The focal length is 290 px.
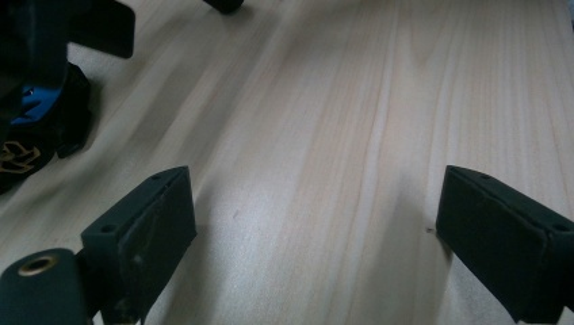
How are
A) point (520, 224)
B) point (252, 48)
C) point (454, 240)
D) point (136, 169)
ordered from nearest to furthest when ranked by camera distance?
point (520, 224)
point (454, 240)
point (136, 169)
point (252, 48)

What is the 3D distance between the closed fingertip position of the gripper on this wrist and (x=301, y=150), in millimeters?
13

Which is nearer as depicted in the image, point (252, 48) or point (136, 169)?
point (136, 169)

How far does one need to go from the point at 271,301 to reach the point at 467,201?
0.06 meters

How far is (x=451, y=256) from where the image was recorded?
98 mm

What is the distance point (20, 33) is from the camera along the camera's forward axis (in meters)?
0.06

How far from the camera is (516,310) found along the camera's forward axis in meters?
0.06

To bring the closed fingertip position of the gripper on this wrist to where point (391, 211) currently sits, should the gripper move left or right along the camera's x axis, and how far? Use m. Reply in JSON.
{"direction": "right", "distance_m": 0.028}

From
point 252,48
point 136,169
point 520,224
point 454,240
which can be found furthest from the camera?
point 252,48

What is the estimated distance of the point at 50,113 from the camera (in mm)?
102

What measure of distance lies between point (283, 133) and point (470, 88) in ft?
0.29

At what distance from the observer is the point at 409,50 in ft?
0.47

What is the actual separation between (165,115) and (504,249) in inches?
4.80

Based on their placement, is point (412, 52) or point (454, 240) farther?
point (412, 52)

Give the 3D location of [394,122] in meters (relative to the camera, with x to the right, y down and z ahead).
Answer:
(0.045, -0.017, 0.123)

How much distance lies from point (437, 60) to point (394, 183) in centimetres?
7.3

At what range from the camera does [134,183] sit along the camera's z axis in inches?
4.26

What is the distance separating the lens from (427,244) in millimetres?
100

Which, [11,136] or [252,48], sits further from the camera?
[252,48]

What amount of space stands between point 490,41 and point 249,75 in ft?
0.41

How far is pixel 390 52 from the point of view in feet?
0.47

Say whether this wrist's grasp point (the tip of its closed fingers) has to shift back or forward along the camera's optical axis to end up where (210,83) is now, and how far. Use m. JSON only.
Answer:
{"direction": "forward", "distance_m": 0.018}

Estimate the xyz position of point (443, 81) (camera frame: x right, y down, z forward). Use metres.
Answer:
(0.072, -0.037, 0.135)

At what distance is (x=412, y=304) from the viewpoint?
9.1cm

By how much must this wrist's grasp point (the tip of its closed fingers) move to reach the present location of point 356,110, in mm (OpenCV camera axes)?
(20, -30, 12)

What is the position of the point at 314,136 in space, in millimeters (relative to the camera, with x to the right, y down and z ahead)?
(11, -11, 119)

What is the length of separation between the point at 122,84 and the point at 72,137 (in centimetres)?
3.3
